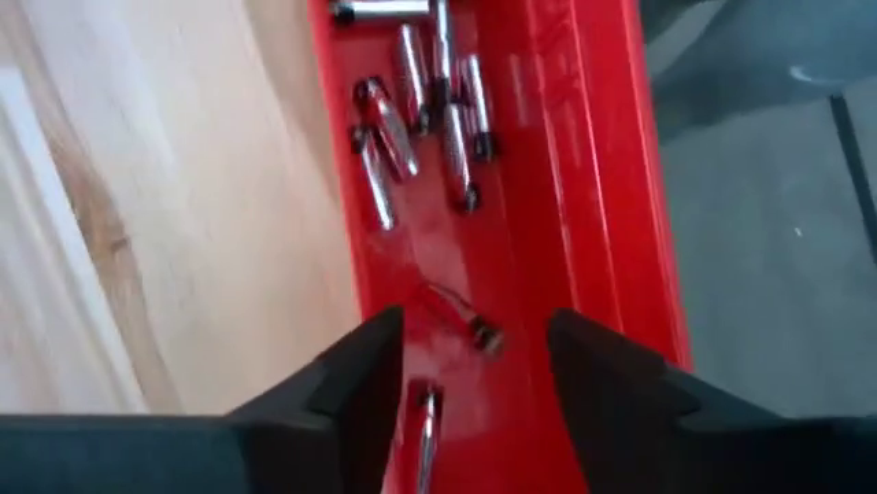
Compared with the jaws, the silver battery at x=409, y=45 is off to the left.
The alignment correction needed for the black-and-copper battery at x=381, y=117 in the end effector's frame is 3.8 centimetres to the left and 4.3 centimetres up.
Seen from the camera, the silver battery at x=409, y=45 lies at a depth of 21.2 centimetres.
